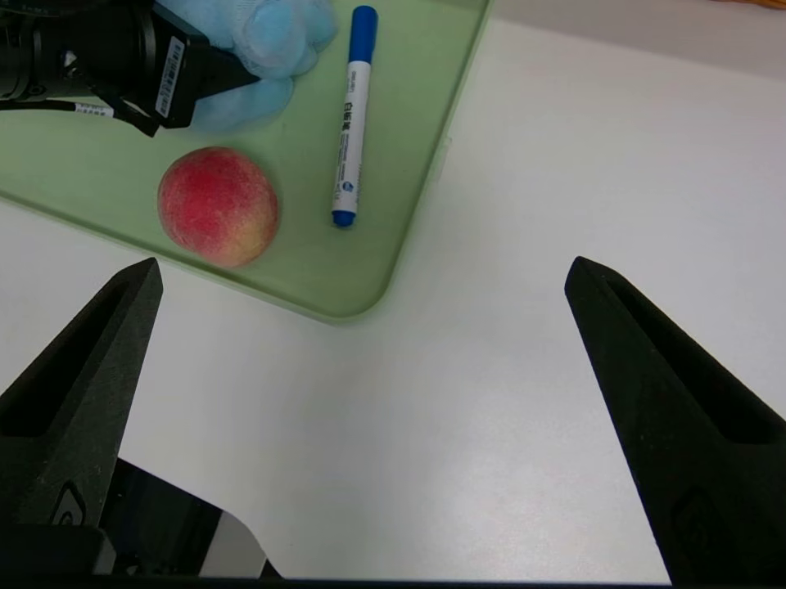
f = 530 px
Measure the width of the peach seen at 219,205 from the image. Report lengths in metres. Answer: Somewhere near 0.074 metres.
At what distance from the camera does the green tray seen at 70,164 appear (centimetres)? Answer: Approximately 40.6 centimetres.
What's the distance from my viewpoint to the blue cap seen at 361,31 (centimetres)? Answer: Roughly 34.7 centimetres.
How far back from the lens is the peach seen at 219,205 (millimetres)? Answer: It's roughly 304 millimetres from the lens.
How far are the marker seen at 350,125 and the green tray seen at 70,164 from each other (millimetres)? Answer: Just about 220 millimetres.
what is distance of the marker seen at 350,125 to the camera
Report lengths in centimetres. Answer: I'd say 34.3 centimetres.
